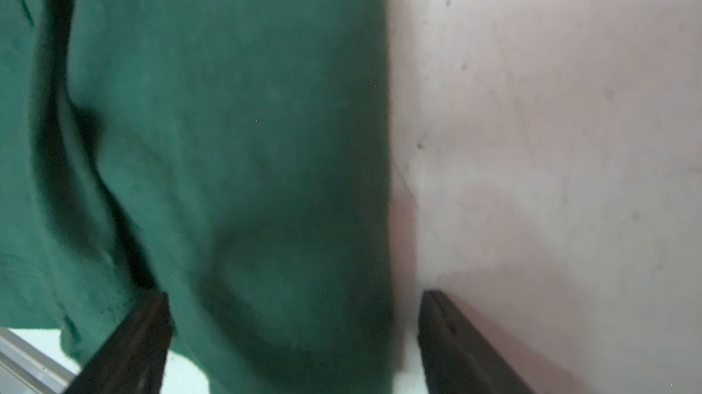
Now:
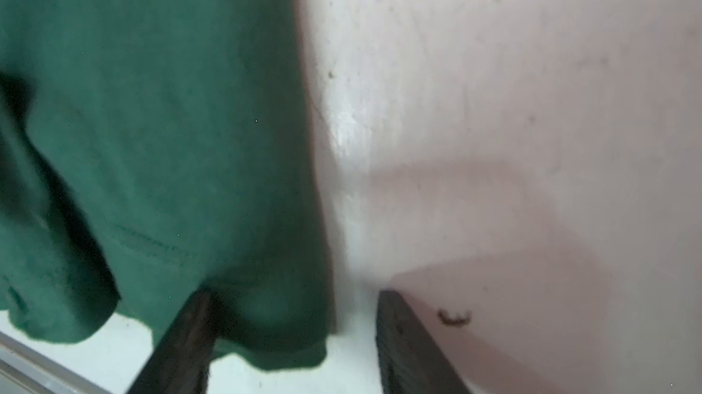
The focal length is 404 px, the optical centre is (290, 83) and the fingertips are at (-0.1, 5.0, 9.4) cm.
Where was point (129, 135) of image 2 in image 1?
[209, 186]
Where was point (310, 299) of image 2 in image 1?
[376, 368]
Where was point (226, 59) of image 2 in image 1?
[323, 132]
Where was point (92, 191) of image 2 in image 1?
[162, 233]
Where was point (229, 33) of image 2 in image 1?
[327, 105]
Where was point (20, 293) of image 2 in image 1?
[76, 324]
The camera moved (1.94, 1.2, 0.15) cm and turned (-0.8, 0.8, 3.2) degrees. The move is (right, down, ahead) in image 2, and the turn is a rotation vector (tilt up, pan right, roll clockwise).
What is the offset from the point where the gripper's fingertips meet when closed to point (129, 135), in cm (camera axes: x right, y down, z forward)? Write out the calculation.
Match in image 1: (209, 186)
Lens distortion: small
With the camera's turn undone = (209, 186) rotated by (0.8, -0.8, -3.2) degrees = (209, 185)
Disparity in x = 209 - 129 = 80 px
Pixels from centre = 209 - 290 = -81 px
Depth = (focal length * move right - pixels from centre * move ahead) / disparity = (404 * 1.94 - (-81) * 0.15) / 80 = (783.76 - (-12.15)) / 80 = 795.91 / 80 = 9.9 cm
Right of the camera = (x - centre x) * depth / focal length = (129 - 290) * 9.9 / 404 = -3.9 cm
Down from the camera = (y - centre y) * depth / focal length = (135 - 83) * 9.9 / 404 = 1.3 cm
From the fingertips = (right, down, depth) - fingertips = (-3.9, 1.3, 9.9) - (-0.1, 5.0, 9.4) = (-3.8, -3.7, 0.5) cm
Would closing now pinch that exact spot? no
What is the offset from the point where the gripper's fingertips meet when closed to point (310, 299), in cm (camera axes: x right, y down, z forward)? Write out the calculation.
Match in image 1: (376, 368)
Lens distortion: small
With the camera's turn undone = (376, 368) rotated by (0.8, -0.8, -3.2) degrees = (385, 354)
Disparity in x = 385 - 310 = 75 px
Pixels from centre = 385 - 290 = 95 px
Depth = (focal length * move right - pixels from centre * move ahead) / disparity = (404 * 1.94 - 95 * 0.15) / 75 = (783.76 - 14.25) / 75 = 769.51 / 75 = 10.3 cm
Right of the camera ≈ 0.5 cm
Down from the camera ≈ 5.2 cm
From the fingertips = (right, down, depth) - fingertips = (0.5, 5.2, 10.3) - (-0.1, 5.0, 9.4) = (0.6, 0.2, 0.9) cm
Would closing now pinch that exact spot? maybe
